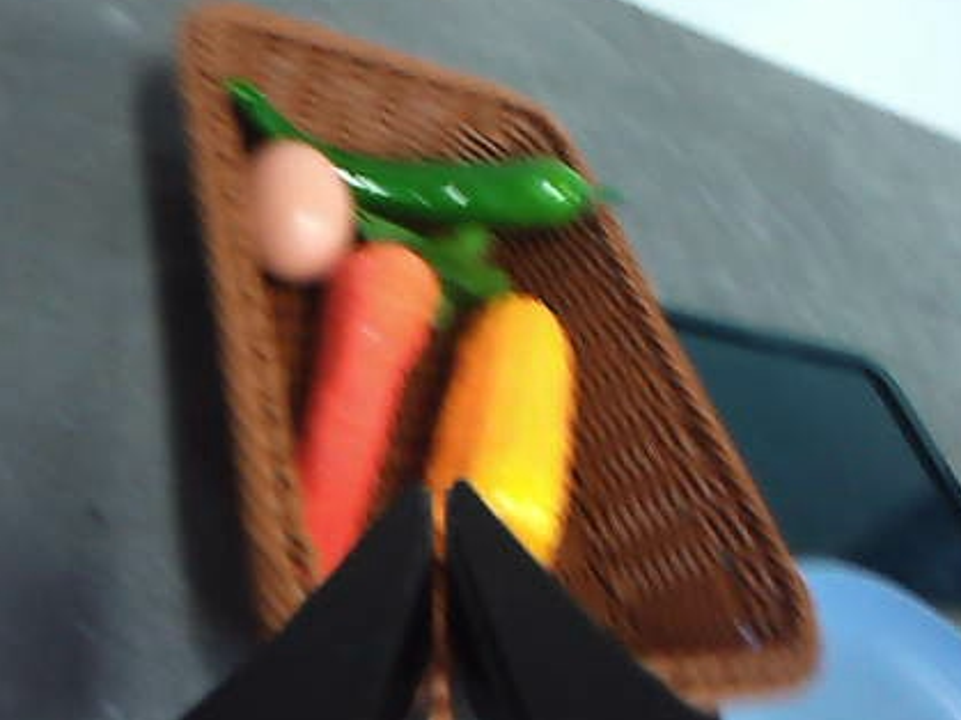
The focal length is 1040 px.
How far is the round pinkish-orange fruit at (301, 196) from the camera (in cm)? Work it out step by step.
Physical span ≈ 5.3 cm
Opposite edges: (301, 145), (301, 283)
Apparent span = 283 - 145 = 138 px
Depth = focal length × physical span / apparent span = 1040 × 5.3 / 138 = 39.9 cm
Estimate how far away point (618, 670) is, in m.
0.080
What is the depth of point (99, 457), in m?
0.331
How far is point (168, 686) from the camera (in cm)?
29.3
